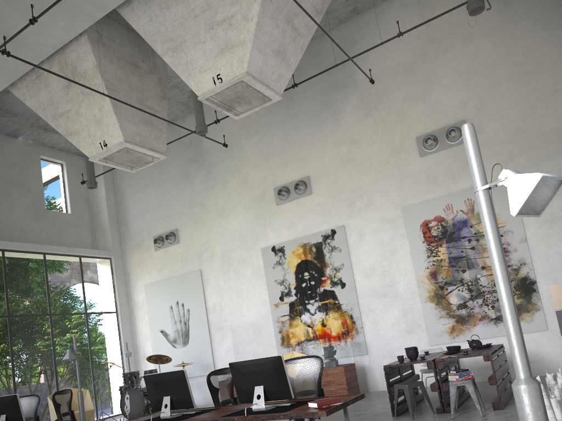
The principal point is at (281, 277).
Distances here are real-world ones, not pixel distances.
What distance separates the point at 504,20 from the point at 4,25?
31.2ft

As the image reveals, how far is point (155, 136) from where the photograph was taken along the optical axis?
409 inches

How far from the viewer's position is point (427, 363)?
7.20 metres

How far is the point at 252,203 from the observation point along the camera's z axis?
496 inches

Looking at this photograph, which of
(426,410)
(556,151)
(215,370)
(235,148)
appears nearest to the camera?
(215,370)

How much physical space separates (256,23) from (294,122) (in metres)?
4.24

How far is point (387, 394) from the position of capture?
996 cm

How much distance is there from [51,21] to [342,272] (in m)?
7.62

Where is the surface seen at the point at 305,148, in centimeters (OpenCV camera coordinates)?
(61, -316, 1183)

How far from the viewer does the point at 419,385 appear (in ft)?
23.5

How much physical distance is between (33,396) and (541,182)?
45.6ft

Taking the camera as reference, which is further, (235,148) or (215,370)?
(235,148)

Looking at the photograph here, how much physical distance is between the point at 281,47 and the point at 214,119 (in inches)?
204

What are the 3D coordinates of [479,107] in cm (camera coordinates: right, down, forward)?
(403, -344, 976)

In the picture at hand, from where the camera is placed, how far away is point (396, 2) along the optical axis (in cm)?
1075

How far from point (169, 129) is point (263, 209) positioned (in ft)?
15.6

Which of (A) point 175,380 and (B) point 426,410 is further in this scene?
(B) point 426,410

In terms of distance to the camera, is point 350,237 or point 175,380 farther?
point 350,237

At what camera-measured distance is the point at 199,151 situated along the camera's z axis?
14206 millimetres

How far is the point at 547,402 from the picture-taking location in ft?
11.2

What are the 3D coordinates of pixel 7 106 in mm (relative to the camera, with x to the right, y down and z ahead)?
(-7117, -4464, 12540)

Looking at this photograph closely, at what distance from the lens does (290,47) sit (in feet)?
28.6

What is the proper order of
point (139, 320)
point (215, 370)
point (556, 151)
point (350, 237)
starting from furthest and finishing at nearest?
point (139, 320), point (350, 237), point (556, 151), point (215, 370)
